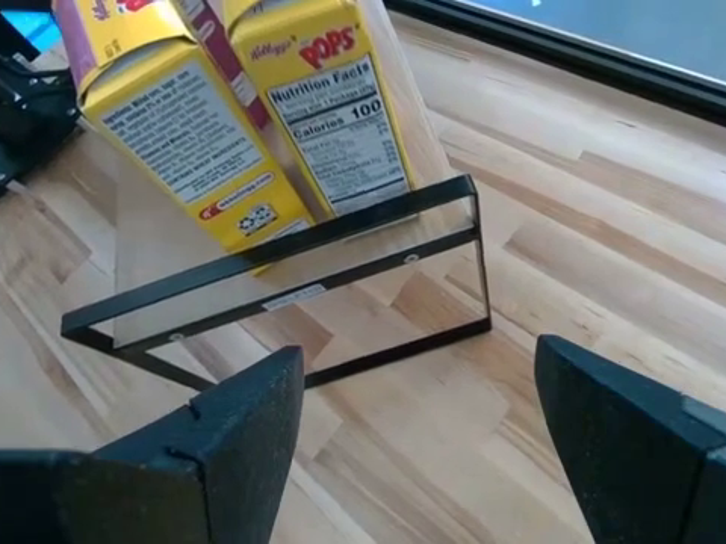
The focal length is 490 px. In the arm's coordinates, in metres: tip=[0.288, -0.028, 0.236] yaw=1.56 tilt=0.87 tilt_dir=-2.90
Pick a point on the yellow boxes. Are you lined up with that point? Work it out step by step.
Yellow boxes: at (191, 136)
Going straight down, the gripper lands at: (498, 469)
Error right in the picture ≈ -0.080 m
Error up in the picture ≈ 0.088 m
Picture right, in the arm's axes = (cos(yaw), sin(yaw)) = (cos(1.56), sin(1.56)) = (0.011, 1.000)
Picture up, in the arm's axes = (-sin(yaw), cos(yaw)) = (-1.000, 0.011)
Move = error right * picture right + error up * picture up = -0.080 * (0.011, 1.000) + 0.088 * (-1.000, 0.011) = (-0.089, -0.079) m
New position = tip + move = (0.288, -0.028) + (-0.089, -0.079) = (0.199, -0.107) m
Distance to move = sqrt((-0.089)^2 + (-0.079)^2) = 0.119 m
Lined up (within 0.02 m)? 0.119 >= 0.02, so no
